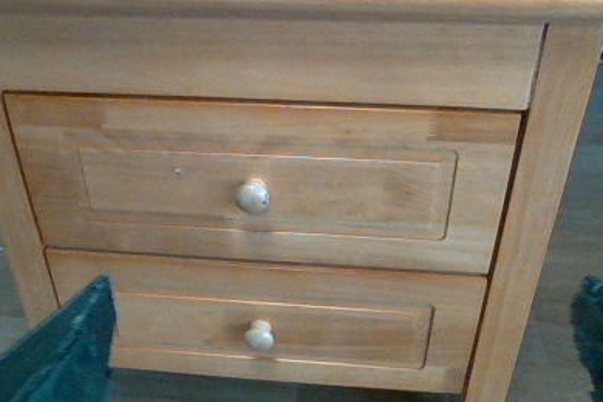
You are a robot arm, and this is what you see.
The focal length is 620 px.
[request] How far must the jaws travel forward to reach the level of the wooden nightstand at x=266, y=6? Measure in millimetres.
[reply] 302
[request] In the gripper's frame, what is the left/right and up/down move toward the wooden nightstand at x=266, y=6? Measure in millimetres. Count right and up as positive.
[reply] (-19, -44)
